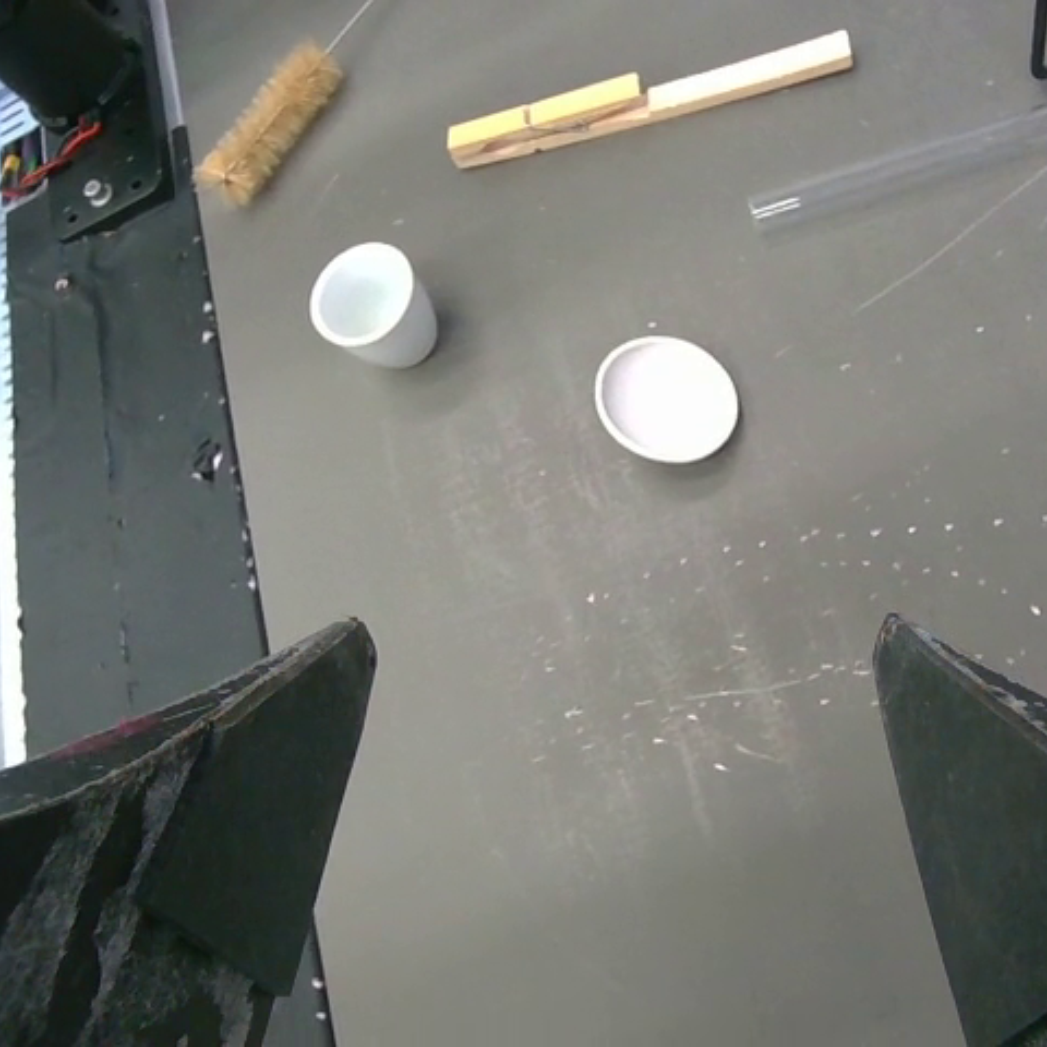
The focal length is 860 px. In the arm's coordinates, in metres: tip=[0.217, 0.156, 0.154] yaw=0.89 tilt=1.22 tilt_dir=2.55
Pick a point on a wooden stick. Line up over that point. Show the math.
Wooden stick: pixel (611, 107)
Spot straight below the gripper: (737, 733)
Gap right in the picture ≈ -0.041 m
Gap up in the picture ≈ 0.259 m
Picture right, in the arm's axes = (cos(yaw), sin(yaw)) = (cos(0.89), sin(0.89)) = (0.629, 0.777)
Picture up, in the arm's axes = (-sin(yaw), cos(yaw)) = (-0.777, 0.629)
Move = gap right * picture right + gap up * picture up = -0.041 * (0.629, 0.777) + 0.259 * (-0.777, 0.629) = (-0.227, 0.131) m
Target = tip + move = (0.217, 0.156) + (-0.227, 0.131) = (-0.010, 0.287) m
Distance to move = sqrt((-0.227)^2 + 0.131^2) = 0.262 m
Lined up before moving (within 0.02 m)? 0.262 >= 0.02, so no
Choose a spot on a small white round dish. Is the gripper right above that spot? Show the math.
Small white round dish: pixel (666, 393)
Spot straight below the gripper: (737, 733)
Gap right in the picture ≈ -0.020 m
Gap up in the picture ≈ 0.123 m
Picture right, in the arm's axes = (cos(yaw), sin(yaw)) = (cos(0.89), sin(0.89)) = (0.629, 0.777)
Picture up, in the arm's axes = (-sin(yaw), cos(yaw)) = (-0.777, 0.629)
Move = gap right * picture right + gap up * picture up = -0.020 * (0.629, 0.777) + 0.123 * (-0.777, 0.629) = (-0.108, 0.062) m
Target = tip + move = (0.217, 0.156) + (-0.108, 0.062) = (0.109, 0.218) m
Distance to move = sqrt((-0.108)^2 + 0.062^2) = 0.125 m
Lined up (within 0.02 m)? 0.125 >= 0.02, so no
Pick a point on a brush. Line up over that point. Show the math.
Brush: pixel (302, 86)
Spot straight below the gripper: (737, 733)
Gap right in the picture ≈ -0.201 m
Gap up in the picture ≈ 0.315 m
Picture right, in the arm's axes = (cos(yaw), sin(yaw)) = (cos(0.89), sin(0.89)) = (0.629, 0.777)
Picture up, in the arm's axes = (-sin(yaw), cos(yaw)) = (-0.777, 0.629)
Move = gap right * picture right + gap up * picture up = -0.201 * (0.629, 0.777) + 0.315 * (-0.777, 0.629) = (-0.371, 0.042) m
Target = tip + move = (0.217, 0.156) + (-0.371, 0.042) = (-0.154, 0.198) m
Distance to move = sqrt((-0.371)^2 + 0.042^2) = 0.373 m
Lined up before moving (within 0.02 m)? 0.373 >= 0.02, so no
